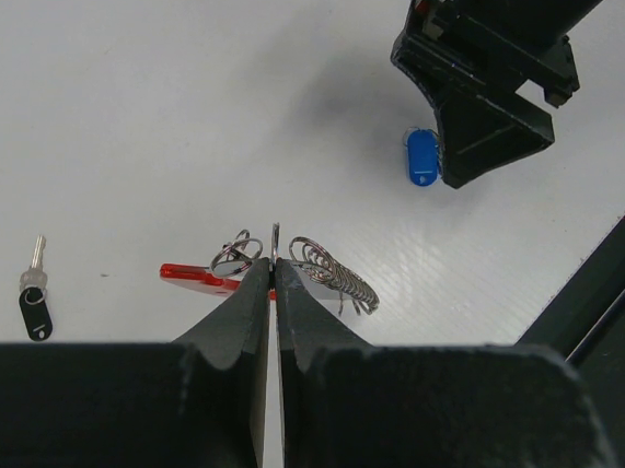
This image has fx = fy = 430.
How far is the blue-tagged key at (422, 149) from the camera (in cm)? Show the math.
True size ≈ 4.7 cm
Edge pixels: (421, 129), (424, 185)
Size in pixels = √((424 - 421)² + (185 - 129)²) = 56 px
Distance = focal length × true size / size in pixels = 430 × 4.7 / 56 = 36.1 cm
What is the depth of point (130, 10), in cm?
43.6
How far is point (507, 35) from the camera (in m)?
0.213
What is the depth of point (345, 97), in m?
0.377
